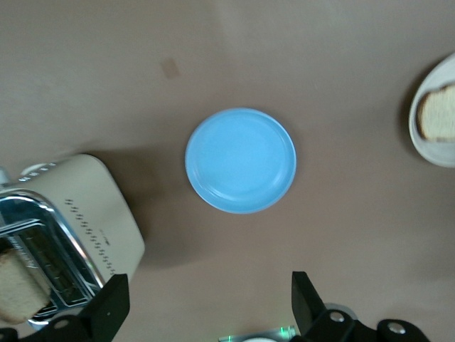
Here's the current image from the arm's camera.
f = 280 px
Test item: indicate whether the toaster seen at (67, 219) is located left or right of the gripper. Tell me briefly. Confirmed: left.
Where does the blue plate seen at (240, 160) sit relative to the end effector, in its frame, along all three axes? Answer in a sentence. Head 30 mm to the right, 56 mm up and 355 mm forward.
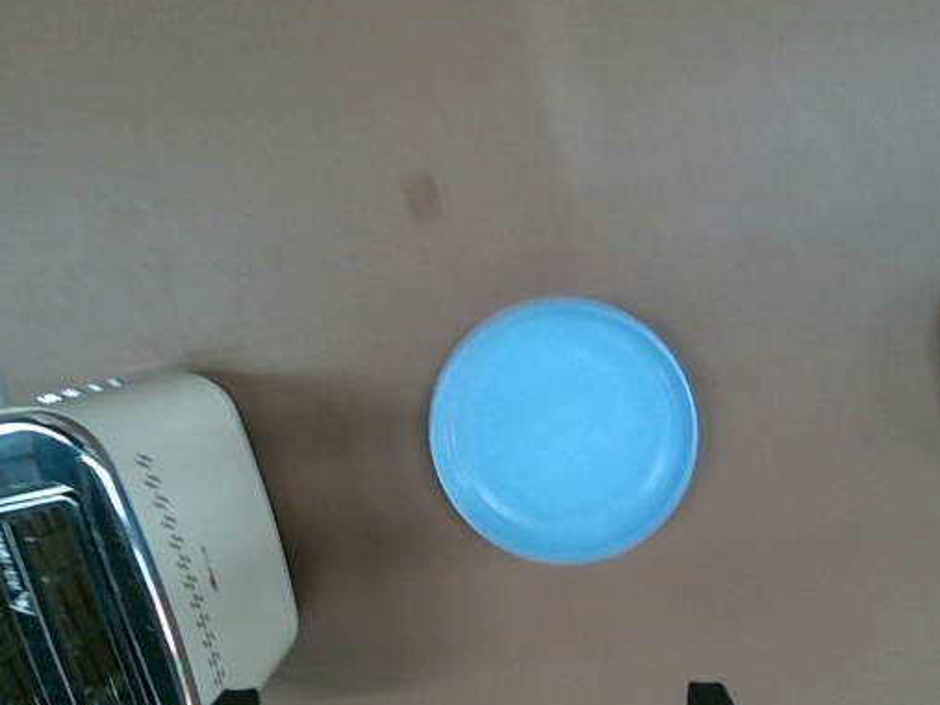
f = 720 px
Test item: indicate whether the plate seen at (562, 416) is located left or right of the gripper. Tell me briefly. Confirmed: right.
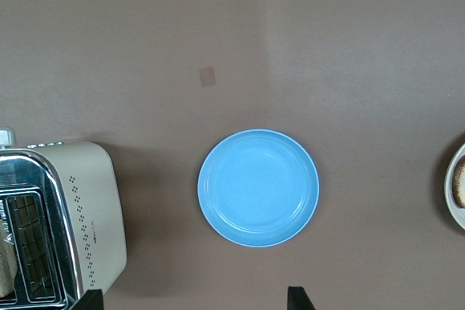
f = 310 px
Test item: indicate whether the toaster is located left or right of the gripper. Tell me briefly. Confirmed: left.
